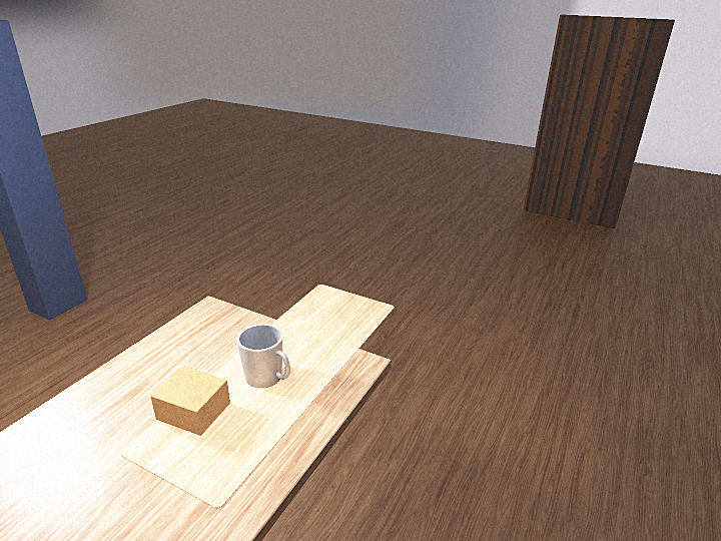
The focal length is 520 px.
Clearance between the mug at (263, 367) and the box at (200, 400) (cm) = 5 centimetres
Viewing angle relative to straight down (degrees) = 61 deg
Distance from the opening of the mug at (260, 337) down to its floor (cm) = 9 centimetres
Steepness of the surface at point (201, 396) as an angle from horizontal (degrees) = 1 deg
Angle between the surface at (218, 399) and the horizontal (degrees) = 90 deg
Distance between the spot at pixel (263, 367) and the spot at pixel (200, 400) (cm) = 13 centimetres
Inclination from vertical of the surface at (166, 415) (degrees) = 0 deg
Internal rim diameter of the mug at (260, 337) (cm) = 8 centimetres
